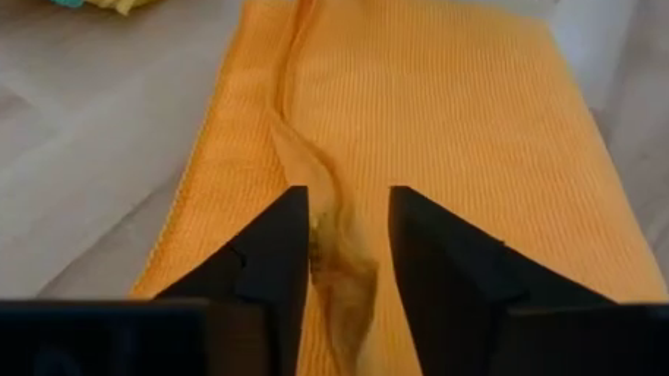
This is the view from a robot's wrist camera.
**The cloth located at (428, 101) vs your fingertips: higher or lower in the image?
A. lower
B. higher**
B

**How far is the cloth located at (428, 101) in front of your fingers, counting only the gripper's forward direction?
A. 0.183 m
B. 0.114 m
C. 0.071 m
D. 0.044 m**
B

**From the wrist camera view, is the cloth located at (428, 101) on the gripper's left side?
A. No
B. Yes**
A

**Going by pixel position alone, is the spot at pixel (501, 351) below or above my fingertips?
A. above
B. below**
B

